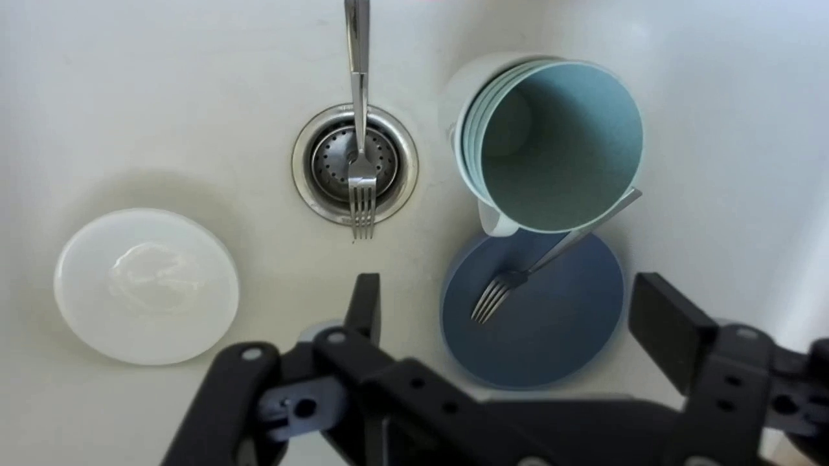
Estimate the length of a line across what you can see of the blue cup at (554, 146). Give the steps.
Real span ≈ 9.9 cm
Edges: (494, 76), (611, 213)
Apparent span = √((611 - 494)² + (213 - 76)²) = 180 px
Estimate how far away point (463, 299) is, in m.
0.474
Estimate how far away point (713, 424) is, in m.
0.079
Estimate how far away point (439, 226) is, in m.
0.462
